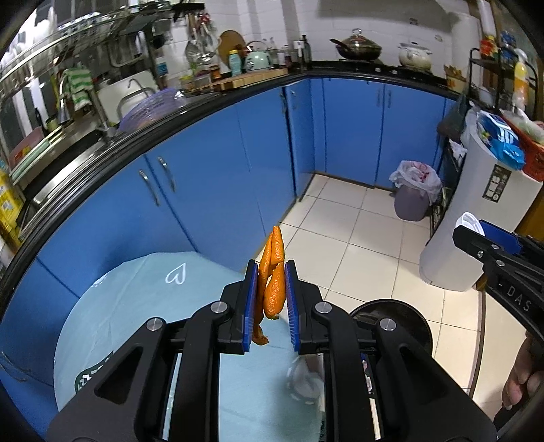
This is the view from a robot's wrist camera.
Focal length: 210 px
Prompt: distance camera the light blue cloth seen at column 136, row 306
1. 52.8 inches
2. 5.5 inches
3. 11.7 inches
4. 24.9 inches
Response: 3.

Prompt: Distance of the white bag seen at column 420, row 174 from the lens?
1. 71.6 inches
2. 37.6 inches
3. 136.6 inches
Response: 2.

Prompt: How far back from the lens is pixel column 277, row 95?
1. 32.8 inches
2. 50.1 inches
Response: 1.

Prompt: Say which is nearer to the lens: pixel column 242, row 135 or pixel column 107, row 192.
1. pixel column 242, row 135
2. pixel column 107, row 192
Response: 2.

Prompt: please estimate depth for pixel column 240, row 232
1. 21.4 inches
2. 35.0 inches
Response: 2.

Prompt: What's the depth to pixel column 260, row 312?
1. 1.0 inches
2. 2.0 inches
3. 4.1 inches
Response: 3.

